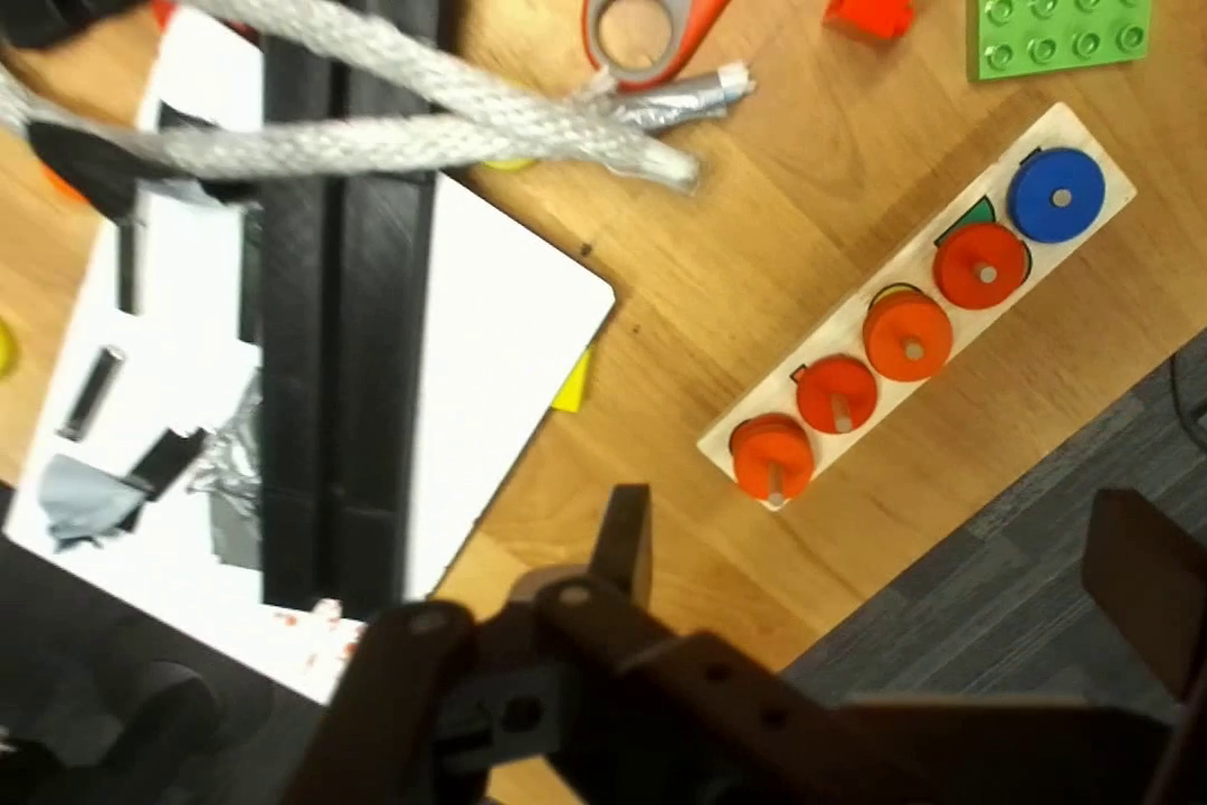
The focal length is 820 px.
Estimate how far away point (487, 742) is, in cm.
11.2
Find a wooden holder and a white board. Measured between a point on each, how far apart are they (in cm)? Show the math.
Wooden holder: at (827, 338), depth ≈ 37.2 cm
White board: at (509, 292), depth ≈ 35.3 cm
Offset in the image plane ≈ 14.1 cm
Depth offset = 37.2 - 35.3 = 1.9 cm
Total distance = √(offset in the image plane² + depth offset²) = √(14.1² + 1.9²) = 14.2 cm
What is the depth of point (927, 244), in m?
0.356
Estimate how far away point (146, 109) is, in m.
0.338
